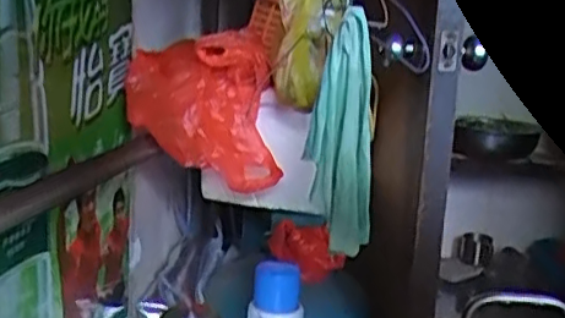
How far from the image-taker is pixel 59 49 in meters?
0.96

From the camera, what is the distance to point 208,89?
1.17 metres

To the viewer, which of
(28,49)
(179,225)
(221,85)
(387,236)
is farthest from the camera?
(179,225)

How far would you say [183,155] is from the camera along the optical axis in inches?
47.78

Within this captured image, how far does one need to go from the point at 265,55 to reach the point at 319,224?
12.40 inches

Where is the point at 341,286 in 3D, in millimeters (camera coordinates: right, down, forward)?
(109, 237, 1304)

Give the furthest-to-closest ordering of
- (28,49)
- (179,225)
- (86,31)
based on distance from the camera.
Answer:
(179,225)
(86,31)
(28,49)

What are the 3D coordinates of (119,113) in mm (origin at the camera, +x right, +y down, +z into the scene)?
(-280, -79, 1202)

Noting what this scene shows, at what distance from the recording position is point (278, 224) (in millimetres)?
1246

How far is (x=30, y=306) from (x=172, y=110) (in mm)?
412

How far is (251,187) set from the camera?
120.0 centimetres

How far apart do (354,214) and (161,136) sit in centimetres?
35.6

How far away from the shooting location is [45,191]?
834 millimetres

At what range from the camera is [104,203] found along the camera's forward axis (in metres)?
1.17

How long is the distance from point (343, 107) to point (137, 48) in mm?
512

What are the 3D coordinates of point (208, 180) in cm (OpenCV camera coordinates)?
(-13.3, 3.9, 127.3)

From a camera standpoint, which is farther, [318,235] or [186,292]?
[186,292]

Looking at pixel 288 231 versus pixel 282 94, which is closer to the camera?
pixel 282 94

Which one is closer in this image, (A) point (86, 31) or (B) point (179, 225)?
(A) point (86, 31)

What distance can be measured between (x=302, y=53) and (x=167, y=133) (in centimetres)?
25.8

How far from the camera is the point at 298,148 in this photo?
3.975ft

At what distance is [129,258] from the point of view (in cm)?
132.8

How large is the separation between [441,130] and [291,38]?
0.925 ft
